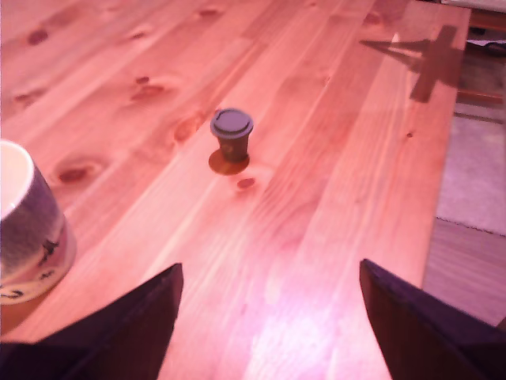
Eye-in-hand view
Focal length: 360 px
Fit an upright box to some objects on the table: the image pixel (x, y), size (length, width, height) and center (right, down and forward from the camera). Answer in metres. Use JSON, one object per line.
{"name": "small brown cup", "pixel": [232, 127], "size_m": [0.033, 0.029, 0.039], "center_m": [-0.017, -0.044, 0.315]}

